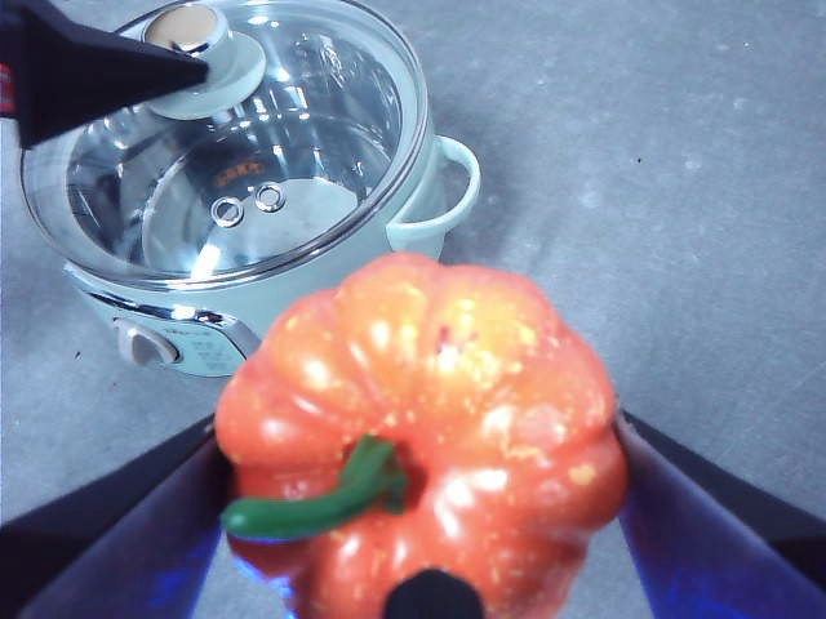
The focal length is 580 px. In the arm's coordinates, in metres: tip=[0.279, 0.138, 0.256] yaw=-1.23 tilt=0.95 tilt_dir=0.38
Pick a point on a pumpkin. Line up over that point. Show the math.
Pumpkin: pixel (426, 451)
Going straight down, the gripper lands at: (422, 419)
Gap right in the picture ≈ 0.003 m
Gap up in the picture ≈ -0.017 m
Picture right, in the arm's axes = (cos(yaw), sin(yaw)) = (cos(-1.23), sin(-1.23)) = (0.334, -0.942)
Picture up, in the arm's axes = (-sin(yaw), cos(yaw)) = (0.942, 0.334)
Move = gap right · picture right + gap up · picture up = 0.003 · (0.334, -0.942) + (-0.017) · (0.942, 0.334) = (-0.015, -0.009) m
Goal = tip + move = (0.279, 0.138) + (-0.015, -0.009) = (0.264, 0.129) m
Distance to move = √((-0.015)² + (-0.009)²) = 0.017 m
Lined up before moving (within 0.02 m)? 0.017 < 0.02, so yes
